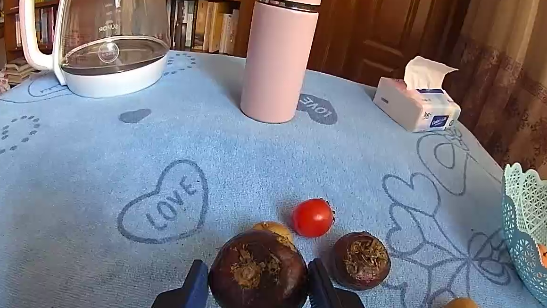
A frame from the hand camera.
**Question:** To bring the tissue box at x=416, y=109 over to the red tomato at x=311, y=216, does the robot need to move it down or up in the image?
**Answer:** Down.

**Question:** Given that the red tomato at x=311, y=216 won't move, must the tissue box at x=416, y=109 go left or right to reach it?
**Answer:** Left.

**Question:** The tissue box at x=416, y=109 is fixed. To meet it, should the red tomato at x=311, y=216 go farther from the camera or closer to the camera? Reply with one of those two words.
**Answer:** Farther.

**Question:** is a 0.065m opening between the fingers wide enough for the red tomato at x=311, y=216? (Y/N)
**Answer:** Y.

